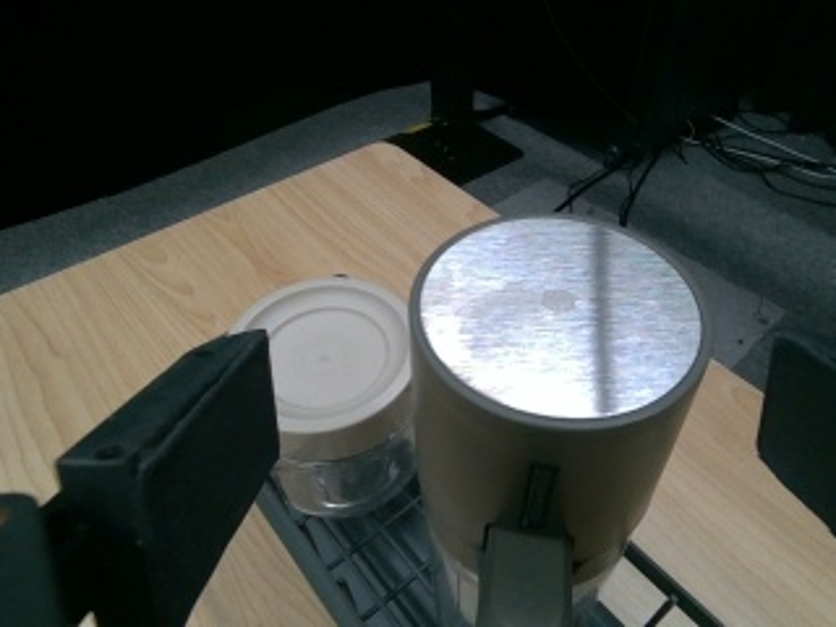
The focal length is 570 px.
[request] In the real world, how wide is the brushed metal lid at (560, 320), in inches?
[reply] roughly 2.0 inches
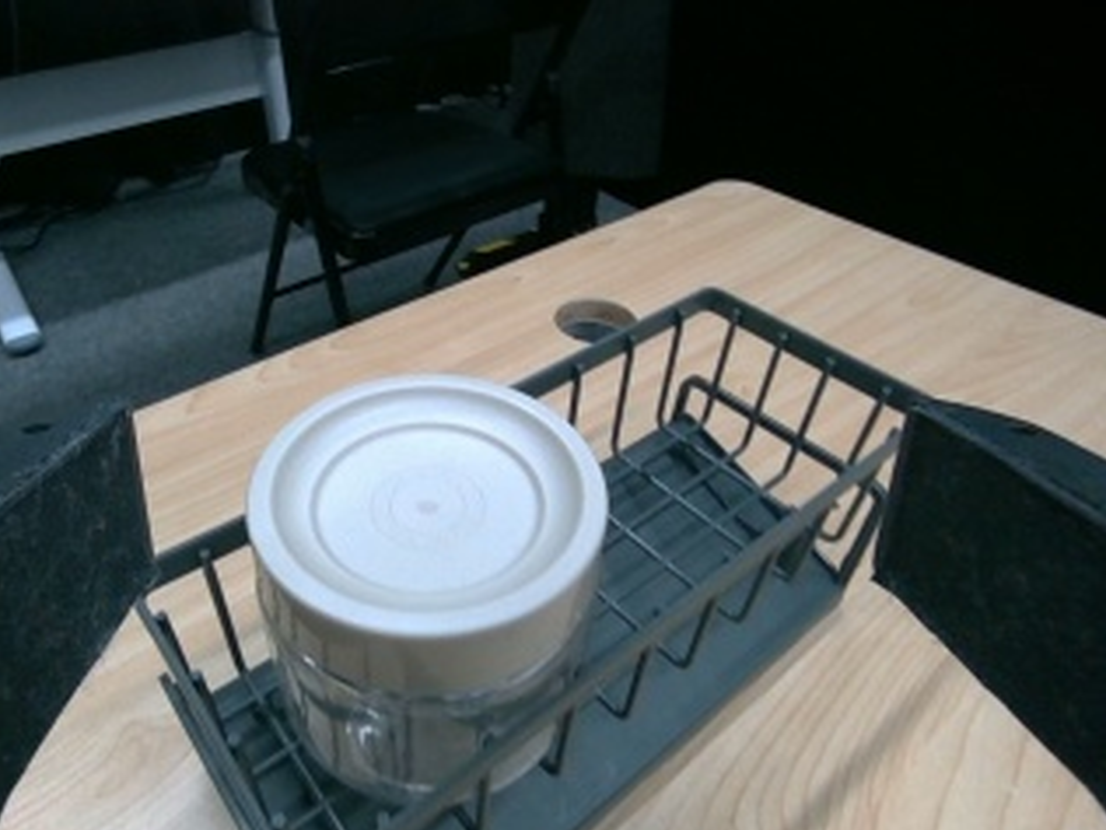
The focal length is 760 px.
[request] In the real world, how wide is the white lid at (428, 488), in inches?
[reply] roughly 2.8 inches
